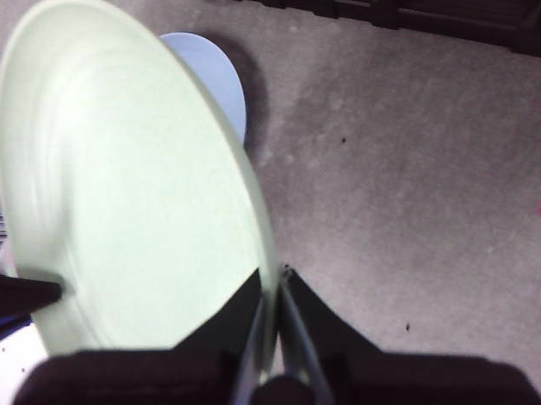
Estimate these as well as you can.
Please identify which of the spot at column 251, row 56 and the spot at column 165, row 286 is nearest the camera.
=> The spot at column 165, row 286
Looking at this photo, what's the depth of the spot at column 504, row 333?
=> 11.3 inches
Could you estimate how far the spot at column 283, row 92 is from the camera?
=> 14.9 inches
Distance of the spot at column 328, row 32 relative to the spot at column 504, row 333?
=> 11.5 inches
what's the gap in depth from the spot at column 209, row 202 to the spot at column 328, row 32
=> 8.1 inches
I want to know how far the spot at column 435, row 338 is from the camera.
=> 12.1 inches
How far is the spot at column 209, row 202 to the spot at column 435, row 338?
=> 9.6 inches
